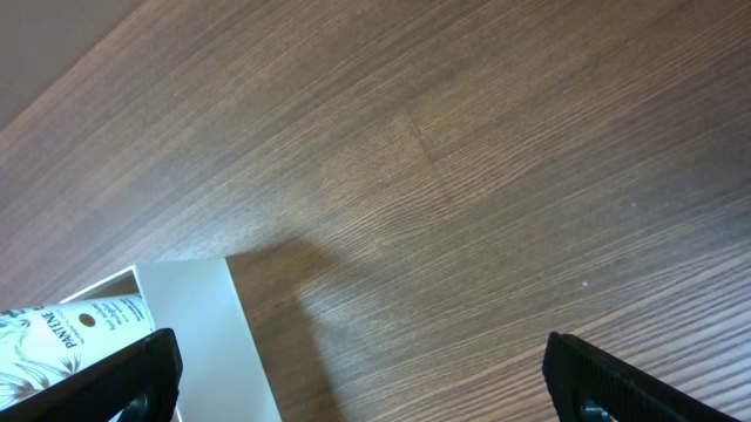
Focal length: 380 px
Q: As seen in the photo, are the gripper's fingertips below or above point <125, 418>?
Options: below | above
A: above
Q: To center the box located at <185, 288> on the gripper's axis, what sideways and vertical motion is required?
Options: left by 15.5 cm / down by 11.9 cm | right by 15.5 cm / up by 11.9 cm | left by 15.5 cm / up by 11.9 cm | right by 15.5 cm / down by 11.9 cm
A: left by 15.5 cm / down by 11.9 cm
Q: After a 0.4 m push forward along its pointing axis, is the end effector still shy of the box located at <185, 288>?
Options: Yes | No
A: No
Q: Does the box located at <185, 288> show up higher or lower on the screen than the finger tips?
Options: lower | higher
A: higher
